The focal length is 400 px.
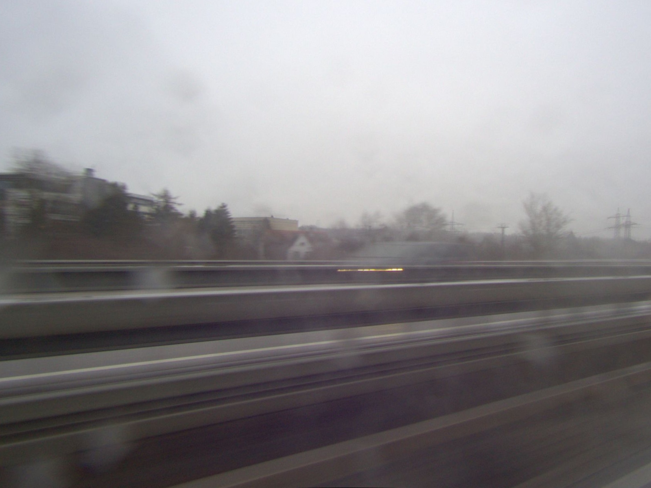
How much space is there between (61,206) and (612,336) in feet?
123

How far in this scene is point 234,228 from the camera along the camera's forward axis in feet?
65.8

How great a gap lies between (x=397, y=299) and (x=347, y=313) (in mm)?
493

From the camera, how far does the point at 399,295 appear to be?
3.23m

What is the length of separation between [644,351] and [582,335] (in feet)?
6.09

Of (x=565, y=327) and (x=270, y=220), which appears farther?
(x=270, y=220)

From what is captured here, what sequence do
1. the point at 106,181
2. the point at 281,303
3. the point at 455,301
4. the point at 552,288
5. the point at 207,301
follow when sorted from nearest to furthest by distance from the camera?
the point at 207,301 < the point at 281,303 < the point at 455,301 < the point at 552,288 < the point at 106,181

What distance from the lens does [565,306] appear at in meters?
4.53

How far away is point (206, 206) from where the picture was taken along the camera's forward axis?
7710cm

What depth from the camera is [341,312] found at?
9.74 ft

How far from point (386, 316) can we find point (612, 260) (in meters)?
5.77

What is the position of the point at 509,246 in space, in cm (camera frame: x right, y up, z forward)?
(2458, -29, 5214)

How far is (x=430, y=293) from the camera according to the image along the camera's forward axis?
11.2ft

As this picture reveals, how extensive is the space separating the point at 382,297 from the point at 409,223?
46950mm

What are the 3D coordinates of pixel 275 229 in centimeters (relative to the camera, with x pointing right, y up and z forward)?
(-254, 69, 2099)

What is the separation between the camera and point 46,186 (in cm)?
3314

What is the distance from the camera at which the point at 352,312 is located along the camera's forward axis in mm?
3011

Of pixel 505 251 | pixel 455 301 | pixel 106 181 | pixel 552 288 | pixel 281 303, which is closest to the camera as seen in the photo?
pixel 281 303

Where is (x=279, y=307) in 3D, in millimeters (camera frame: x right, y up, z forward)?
(-314, -420, 2787)

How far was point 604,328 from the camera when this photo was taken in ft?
14.5

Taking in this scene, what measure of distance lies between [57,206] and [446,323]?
35.0 meters

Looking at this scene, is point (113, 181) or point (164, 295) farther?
point (113, 181)

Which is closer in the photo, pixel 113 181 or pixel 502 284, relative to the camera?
pixel 502 284
